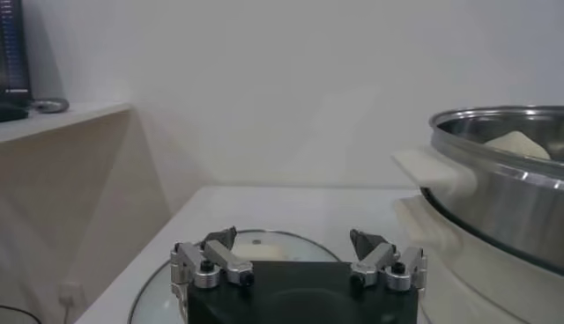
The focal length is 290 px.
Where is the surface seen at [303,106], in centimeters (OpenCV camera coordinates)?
(4.4, -12.4, 62.8)

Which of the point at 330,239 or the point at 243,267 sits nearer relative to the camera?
the point at 243,267

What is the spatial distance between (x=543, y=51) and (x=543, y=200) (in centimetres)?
52.8

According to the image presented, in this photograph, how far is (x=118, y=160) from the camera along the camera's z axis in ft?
2.386

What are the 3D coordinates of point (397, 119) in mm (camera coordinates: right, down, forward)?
(242, -93, 611)

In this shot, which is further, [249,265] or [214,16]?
[214,16]

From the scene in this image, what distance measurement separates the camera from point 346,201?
602 millimetres

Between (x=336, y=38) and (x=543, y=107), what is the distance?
14.16 inches

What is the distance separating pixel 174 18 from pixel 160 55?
0.084m

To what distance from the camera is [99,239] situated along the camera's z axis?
0.808 m

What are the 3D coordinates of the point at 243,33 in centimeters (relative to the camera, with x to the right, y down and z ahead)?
(-8.2, -26.9, 59.7)

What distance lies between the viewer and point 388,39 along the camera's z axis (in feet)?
1.857

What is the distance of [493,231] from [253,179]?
20.84 inches

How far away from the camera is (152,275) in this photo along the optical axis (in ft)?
1.382

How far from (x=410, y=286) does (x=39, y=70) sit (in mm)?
885

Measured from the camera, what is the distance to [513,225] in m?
0.209

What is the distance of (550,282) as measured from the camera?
0.198 m

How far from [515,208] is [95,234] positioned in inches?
36.67

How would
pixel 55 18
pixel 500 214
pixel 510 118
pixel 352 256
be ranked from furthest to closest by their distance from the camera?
pixel 55 18
pixel 352 256
pixel 510 118
pixel 500 214

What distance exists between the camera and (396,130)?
61.9cm

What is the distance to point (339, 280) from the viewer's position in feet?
0.484

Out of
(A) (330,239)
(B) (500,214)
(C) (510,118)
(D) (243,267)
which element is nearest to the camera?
(D) (243,267)

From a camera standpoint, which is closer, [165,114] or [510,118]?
[510,118]
